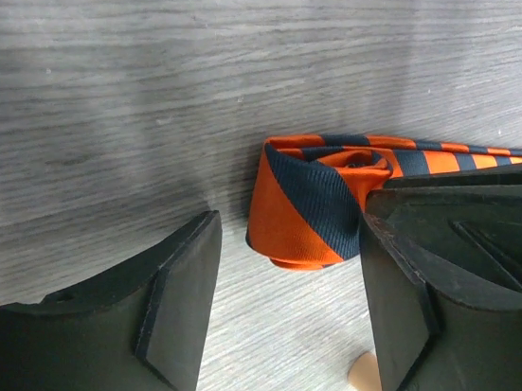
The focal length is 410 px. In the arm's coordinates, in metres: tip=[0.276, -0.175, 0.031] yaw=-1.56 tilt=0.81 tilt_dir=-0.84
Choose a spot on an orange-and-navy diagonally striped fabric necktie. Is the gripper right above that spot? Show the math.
Orange-and-navy diagonally striped fabric necktie: at (320, 171)
Where the gripper would land: (285, 218)
Gap right in the picture ~ 0.012 m
Gap up in the picture ~ 0.017 m
Picture right, in the arm's axes = (cos(yaw), sin(yaw)) = (cos(-1.56), sin(-1.56)) = (0.011, -1.000)
Picture up, in the arm's axes = (-sin(yaw), cos(yaw)) = (1.000, 0.011)
Move = gap right * picture right + gap up * picture up = 0.012 * (0.011, -1.000) + 0.017 * (1.000, 0.011) = (0.017, -0.012) m
New position = tip + move = (0.276, -0.175) + (0.017, -0.012) = (0.293, -0.187) m
Distance to move = sqrt(0.017**2 + (-0.012)**2) = 0.021 m
Lined up (within 0.02 m)? 0.021 >= 0.02, so no
